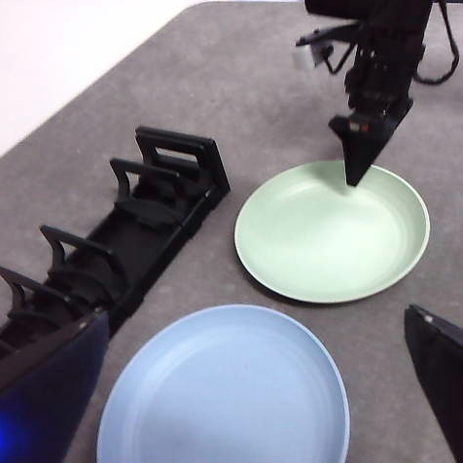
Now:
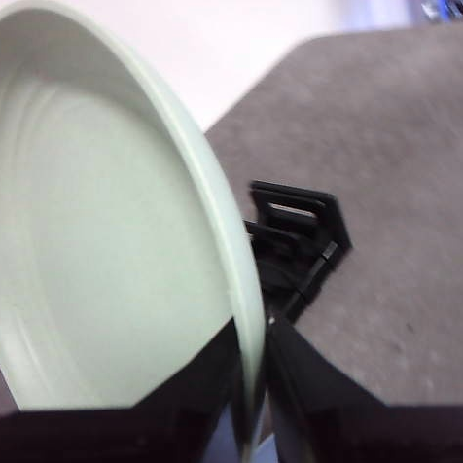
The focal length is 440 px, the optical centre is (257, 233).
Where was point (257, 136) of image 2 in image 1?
[146, 91]
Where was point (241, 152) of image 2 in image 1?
[130, 104]
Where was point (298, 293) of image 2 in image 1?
[180, 226]
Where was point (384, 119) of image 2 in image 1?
[265, 82]
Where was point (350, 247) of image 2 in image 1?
[228, 190]
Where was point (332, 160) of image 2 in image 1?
[217, 115]
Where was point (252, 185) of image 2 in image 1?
[139, 129]
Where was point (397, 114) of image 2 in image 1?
[276, 78]
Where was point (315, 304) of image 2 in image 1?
[196, 238]
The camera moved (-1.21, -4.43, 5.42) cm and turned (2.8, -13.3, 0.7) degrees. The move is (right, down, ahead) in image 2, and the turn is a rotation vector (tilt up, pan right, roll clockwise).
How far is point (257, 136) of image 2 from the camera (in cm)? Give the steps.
In image 1: (146, 91)
Lens distortion: small
Without the rotation = (146, 91) rotated by (-2.8, 13.3, -0.7) degrees = (250, 119)
Parallax in y = 119 - 136 = -17 px
Pixels from centre = 119 - 233 = -114 px
Depth = (focal length * move down - pixels from centre * move ahead) / parallax = (440 * (-4.43) - (-114) * 5.42) / (-17) = (-1949.2 - (-617.88)) / (-17) = -1331.32 / (-17) = 78.3 cm
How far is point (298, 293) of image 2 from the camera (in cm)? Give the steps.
In image 1: (180, 226)
Lens distortion: small
Without the rotation = (180, 226) rotated by (-2.8, 13.3, -0.7) degrees = (283, 248)
Parallax in y = 248 - 293 = -45 px
Pixels from centre = 248 - 233 = 15 px
Depth = (focal length * move down - pixels from centre * move ahead) / parallax = (440 * (-4.43) - 15 * 5.42) / (-45) = (-1949.2 - 81.3) / (-45) = -2030.5 / (-45) = 45.1 cm
